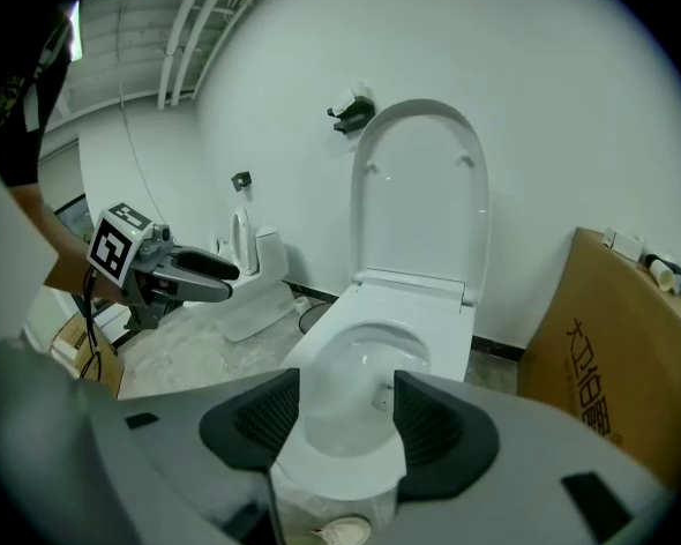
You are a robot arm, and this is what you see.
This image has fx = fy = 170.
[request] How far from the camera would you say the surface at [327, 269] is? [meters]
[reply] Roughly 1.196 meters from the viewpoint.
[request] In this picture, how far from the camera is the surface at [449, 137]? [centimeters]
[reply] Depth: 34.9 centimeters.
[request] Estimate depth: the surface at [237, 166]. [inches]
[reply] Looks like 53.8 inches.
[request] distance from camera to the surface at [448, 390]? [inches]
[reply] The camera is 2.2 inches from the surface at [448, 390].
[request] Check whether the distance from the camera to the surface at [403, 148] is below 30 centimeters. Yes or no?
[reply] No.
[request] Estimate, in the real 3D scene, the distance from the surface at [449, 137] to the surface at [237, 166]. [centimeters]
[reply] I get 172.4 centimeters.
